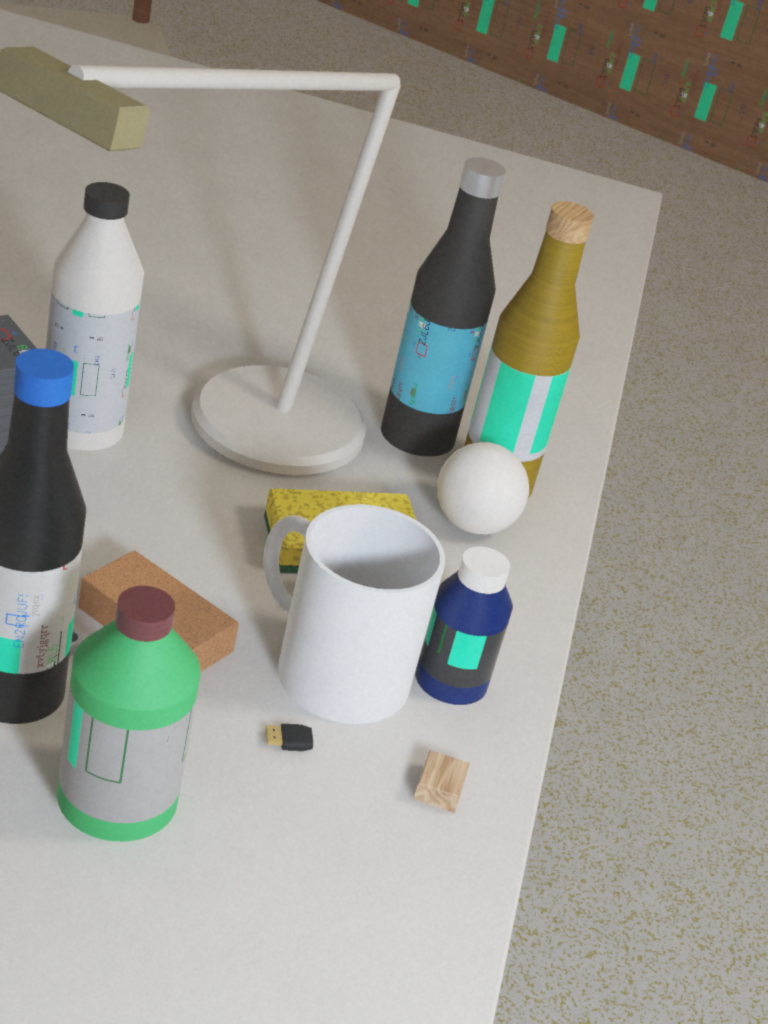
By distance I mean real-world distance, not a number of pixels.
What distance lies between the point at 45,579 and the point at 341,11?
11.729ft

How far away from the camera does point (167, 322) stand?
4.562 feet

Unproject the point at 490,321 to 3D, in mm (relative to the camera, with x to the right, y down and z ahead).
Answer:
(95, -170, 1502)

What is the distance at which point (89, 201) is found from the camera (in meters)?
1.13

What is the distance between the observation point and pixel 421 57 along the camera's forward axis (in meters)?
4.11

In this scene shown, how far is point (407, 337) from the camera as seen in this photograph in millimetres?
1263

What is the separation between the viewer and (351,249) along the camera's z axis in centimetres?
156.1

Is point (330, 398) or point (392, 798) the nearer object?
point (392, 798)

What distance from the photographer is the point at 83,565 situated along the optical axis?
1118 mm

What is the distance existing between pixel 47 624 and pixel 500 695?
1.008 feet

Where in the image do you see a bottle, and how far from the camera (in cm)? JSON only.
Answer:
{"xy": [38, 540], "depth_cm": 91.1}

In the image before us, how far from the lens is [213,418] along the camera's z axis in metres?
1.26

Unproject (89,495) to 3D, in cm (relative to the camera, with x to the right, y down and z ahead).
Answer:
(-20.6, -1.2, 118.1)

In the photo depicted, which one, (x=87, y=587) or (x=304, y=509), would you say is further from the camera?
(x=304, y=509)

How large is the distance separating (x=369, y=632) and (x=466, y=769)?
102 mm

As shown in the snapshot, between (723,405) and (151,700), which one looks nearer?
(151,700)

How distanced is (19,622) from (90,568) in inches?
6.92

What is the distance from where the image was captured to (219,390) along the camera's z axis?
4.230 ft
